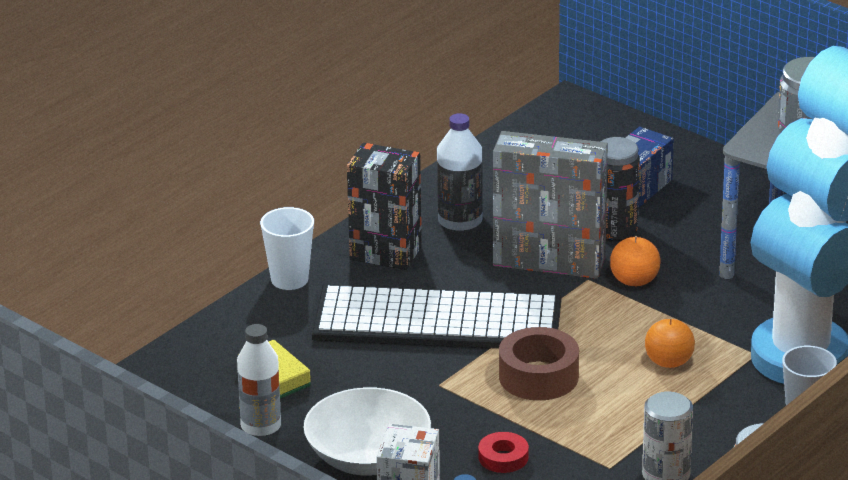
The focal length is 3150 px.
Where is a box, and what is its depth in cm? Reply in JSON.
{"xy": [549, 204], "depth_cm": 469.0}
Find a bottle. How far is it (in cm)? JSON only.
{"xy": [258, 384], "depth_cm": 437.5}
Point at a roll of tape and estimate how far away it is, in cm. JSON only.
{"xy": [500, 459], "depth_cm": 434.0}
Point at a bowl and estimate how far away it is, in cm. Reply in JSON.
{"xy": [359, 426], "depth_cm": 442.0}
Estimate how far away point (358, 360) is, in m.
4.57
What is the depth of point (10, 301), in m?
5.87
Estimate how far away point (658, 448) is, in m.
4.27
